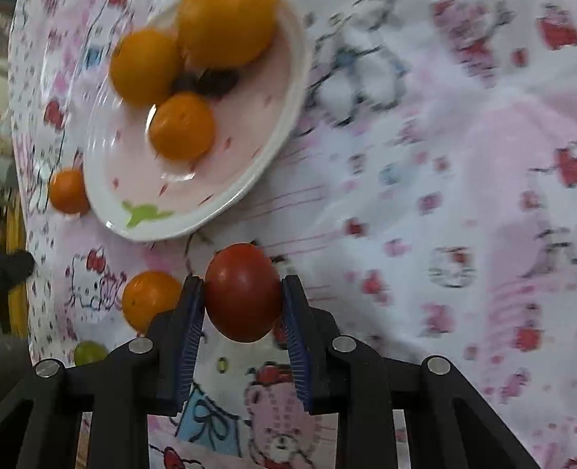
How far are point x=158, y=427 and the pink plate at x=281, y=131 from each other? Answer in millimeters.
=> 203 mm
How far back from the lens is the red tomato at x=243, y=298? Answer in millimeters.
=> 115 mm
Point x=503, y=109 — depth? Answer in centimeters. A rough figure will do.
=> 12 cm
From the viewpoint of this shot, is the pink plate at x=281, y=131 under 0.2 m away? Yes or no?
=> yes
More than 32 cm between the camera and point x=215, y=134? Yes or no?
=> no
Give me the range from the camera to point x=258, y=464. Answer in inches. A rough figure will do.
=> 5 in
